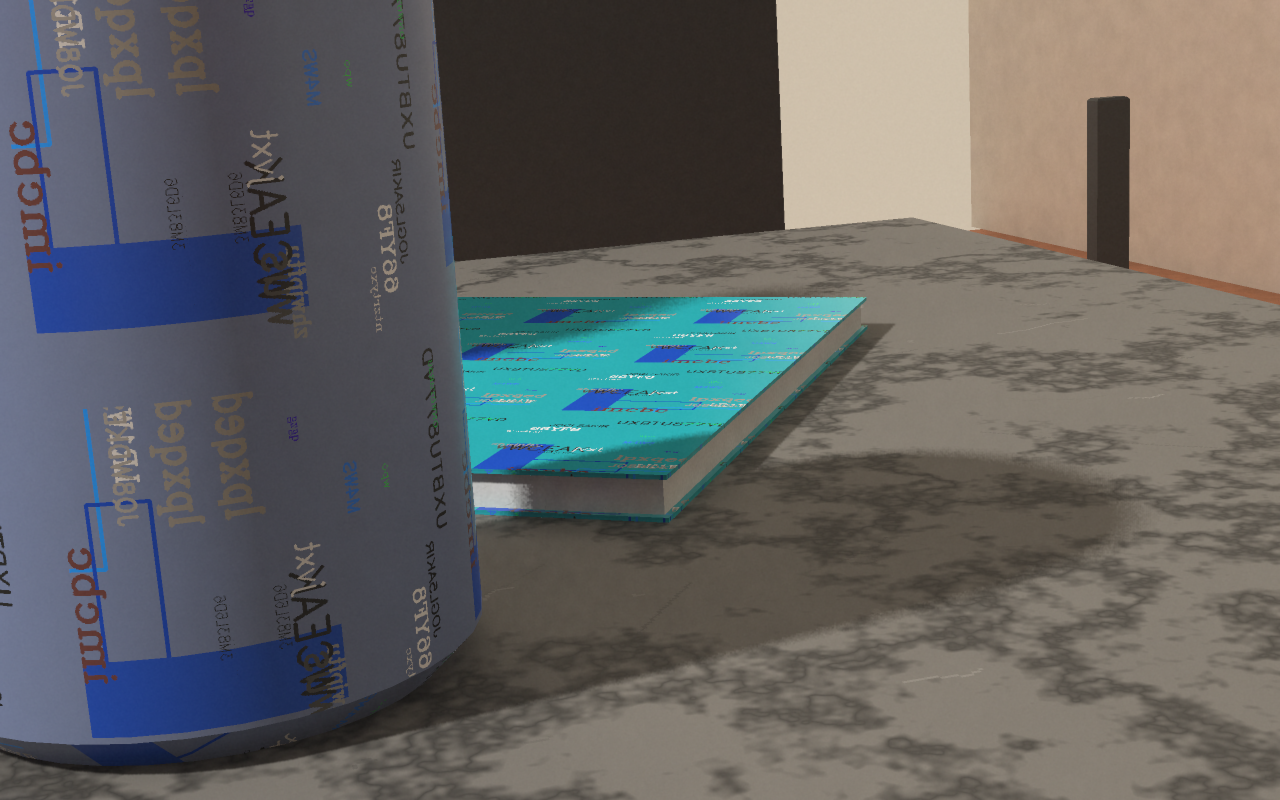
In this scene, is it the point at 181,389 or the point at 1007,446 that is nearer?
the point at 181,389

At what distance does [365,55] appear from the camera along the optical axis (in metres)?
0.241

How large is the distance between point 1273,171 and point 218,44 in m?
4.145

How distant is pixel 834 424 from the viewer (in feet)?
1.378

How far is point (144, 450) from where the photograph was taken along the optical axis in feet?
0.765

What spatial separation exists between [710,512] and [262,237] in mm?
145

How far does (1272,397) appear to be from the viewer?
42.1 centimetres

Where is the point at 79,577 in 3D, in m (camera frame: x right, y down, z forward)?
(-0.076, 0.024, 0.237)

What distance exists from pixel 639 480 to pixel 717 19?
2.059 ft

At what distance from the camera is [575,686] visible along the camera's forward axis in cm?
26.9

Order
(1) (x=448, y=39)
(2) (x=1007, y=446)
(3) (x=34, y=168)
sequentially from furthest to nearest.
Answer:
(1) (x=448, y=39)
(2) (x=1007, y=446)
(3) (x=34, y=168)

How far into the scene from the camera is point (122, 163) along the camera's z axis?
225 millimetres

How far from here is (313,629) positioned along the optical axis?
0.247 meters

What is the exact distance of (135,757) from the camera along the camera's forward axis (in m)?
0.246

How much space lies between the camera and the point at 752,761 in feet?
0.784

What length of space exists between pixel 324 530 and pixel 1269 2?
162.78 inches

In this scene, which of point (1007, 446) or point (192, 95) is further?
point (1007, 446)

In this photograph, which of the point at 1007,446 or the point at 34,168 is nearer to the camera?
the point at 34,168

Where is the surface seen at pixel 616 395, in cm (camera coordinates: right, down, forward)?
(-0.6, -0.1, 41.9)

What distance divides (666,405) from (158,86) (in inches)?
7.83

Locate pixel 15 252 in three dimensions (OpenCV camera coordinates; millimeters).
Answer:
(-81, -19, 227)

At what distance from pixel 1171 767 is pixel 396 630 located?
0.110m

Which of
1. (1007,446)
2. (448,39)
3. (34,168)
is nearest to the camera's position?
(34,168)
